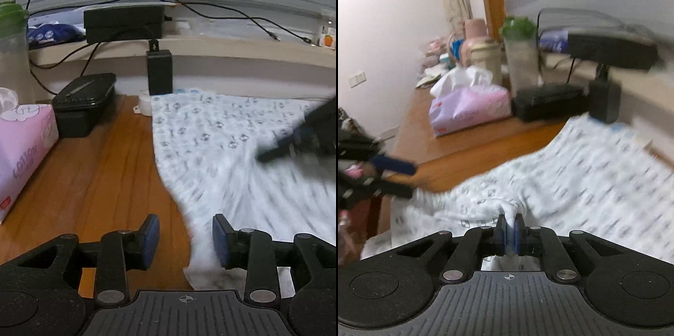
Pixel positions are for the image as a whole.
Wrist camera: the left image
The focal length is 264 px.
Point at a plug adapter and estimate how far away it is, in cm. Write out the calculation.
Pixel: (159, 77)
Endpoints: (146, 67), (172, 65)
Span in pixels = √((172 - 146)² + (67 - 65)²) = 26 px
True span ≈ 3.8 cm
Depth = focal length × true span / span in pixels = 264 × 3.8 / 26 = 38.6 cm
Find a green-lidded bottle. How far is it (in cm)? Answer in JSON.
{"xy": [6, 49], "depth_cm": 31.0}
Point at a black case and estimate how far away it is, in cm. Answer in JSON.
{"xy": [84, 100], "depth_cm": 32.8}
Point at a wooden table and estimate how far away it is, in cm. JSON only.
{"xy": [97, 180], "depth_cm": 27.6}
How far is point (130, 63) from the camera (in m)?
0.43
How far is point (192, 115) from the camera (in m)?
0.36
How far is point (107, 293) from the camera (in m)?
0.06
